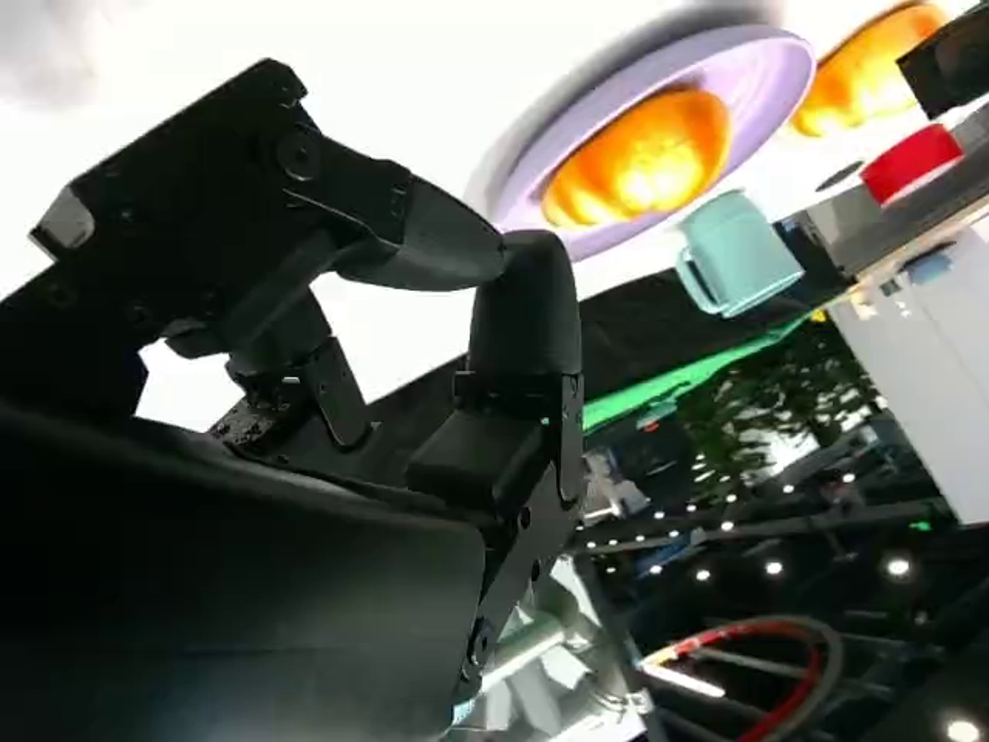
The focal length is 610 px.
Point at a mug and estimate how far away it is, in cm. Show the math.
Location: (744, 263)
Endpoints: (685, 286), (771, 228)
Apparent size = √((771 − 685)² + (286 − 228)²) = 104 px
Physical size ≈ 9.2 cm
Distance = focal length × physical size / apparent size = 610 × 9.2 / 104 = 54.0 cm
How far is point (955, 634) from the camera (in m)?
3.939
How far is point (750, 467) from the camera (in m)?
4.222
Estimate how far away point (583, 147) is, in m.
0.305
